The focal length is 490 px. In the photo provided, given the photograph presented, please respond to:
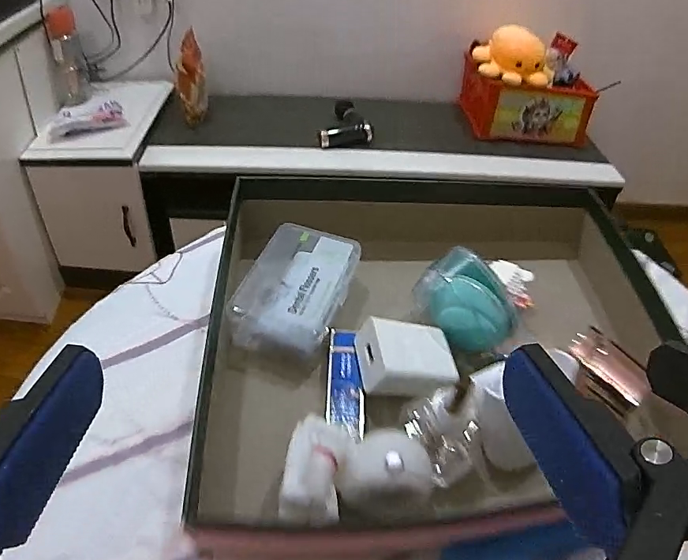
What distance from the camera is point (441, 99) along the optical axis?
4.244 ft

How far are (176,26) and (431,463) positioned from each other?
123.6 centimetres

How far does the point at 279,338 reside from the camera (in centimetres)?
27.4

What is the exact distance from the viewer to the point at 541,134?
114.8cm

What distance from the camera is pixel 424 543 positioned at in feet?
0.657

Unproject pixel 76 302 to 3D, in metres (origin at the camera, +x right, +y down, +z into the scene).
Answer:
(-0.725, 0.083, 1.188)

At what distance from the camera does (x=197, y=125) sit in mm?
1103

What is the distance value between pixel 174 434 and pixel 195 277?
0.404 feet

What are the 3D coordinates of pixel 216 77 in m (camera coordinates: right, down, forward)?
(-0.341, -0.540, 1.197)

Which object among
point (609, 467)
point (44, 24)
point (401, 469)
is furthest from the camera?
point (44, 24)

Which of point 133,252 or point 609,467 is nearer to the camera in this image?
point 609,467

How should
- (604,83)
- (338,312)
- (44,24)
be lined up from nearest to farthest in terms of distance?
(338,312) < (44,24) < (604,83)

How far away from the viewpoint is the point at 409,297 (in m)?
0.336

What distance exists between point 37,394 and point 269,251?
9.21 inches

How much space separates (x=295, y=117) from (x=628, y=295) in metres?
1.002

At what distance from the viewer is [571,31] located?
1.155m

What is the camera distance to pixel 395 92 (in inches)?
50.03

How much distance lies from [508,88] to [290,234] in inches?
37.21

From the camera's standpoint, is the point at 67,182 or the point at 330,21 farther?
the point at 330,21

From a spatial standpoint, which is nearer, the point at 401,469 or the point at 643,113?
the point at 401,469

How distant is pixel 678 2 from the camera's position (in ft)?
3.494

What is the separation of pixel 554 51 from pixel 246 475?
52.97 inches

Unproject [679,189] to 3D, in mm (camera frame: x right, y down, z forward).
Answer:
(1352, -300, 1583)
